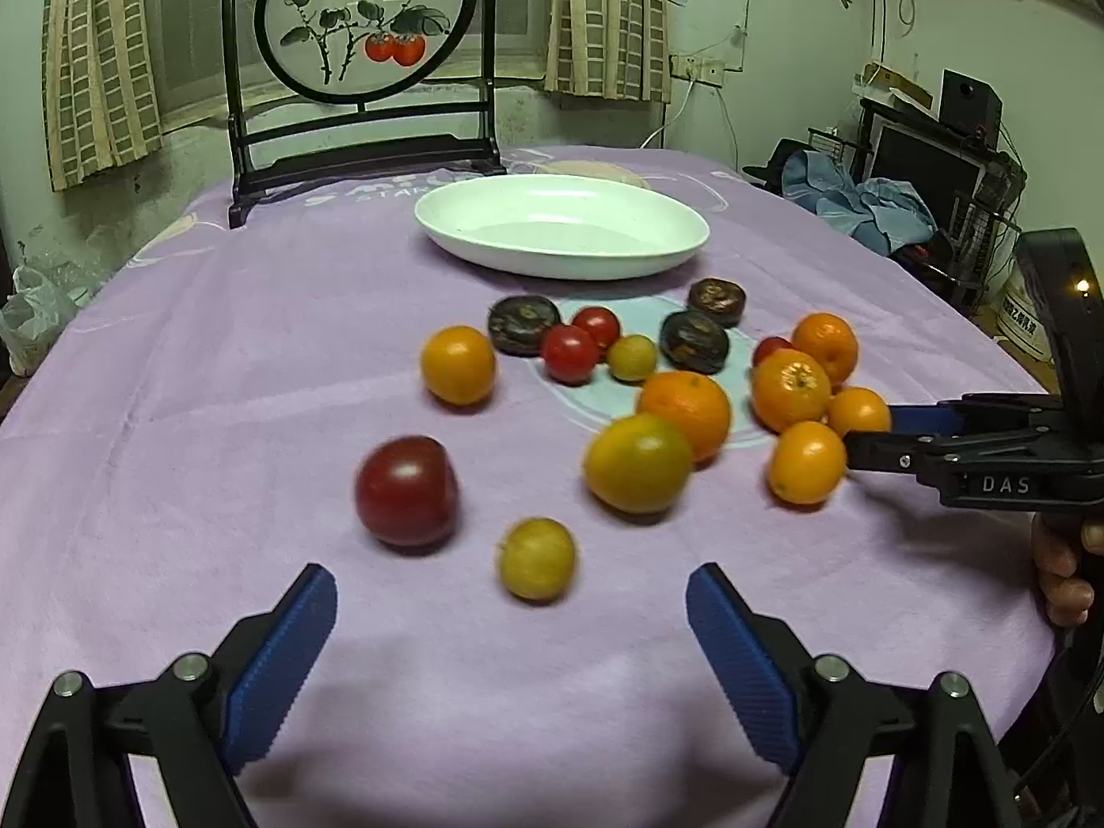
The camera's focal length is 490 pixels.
Prompt: Suppose the frame gets spun around a half turn. Would the yellow-green fruit seen at (538, 551) then be to the left or right of the small orange seen at (789, 383)?
Options: left | right
Response: right

Prompt: In a photo editor, should I drag the small orange seen at (789, 383) left or right to bring it horizontally closer to the yellow-green fruit seen at (538, 551)?
Options: right | left
Response: left

Prompt: If y increases upward from the bottom of the image, is the y of the yellow-green fruit seen at (538, 551) minus the y of the small orange seen at (789, 383) positive or negative?
Options: negative | positive
Response: negative

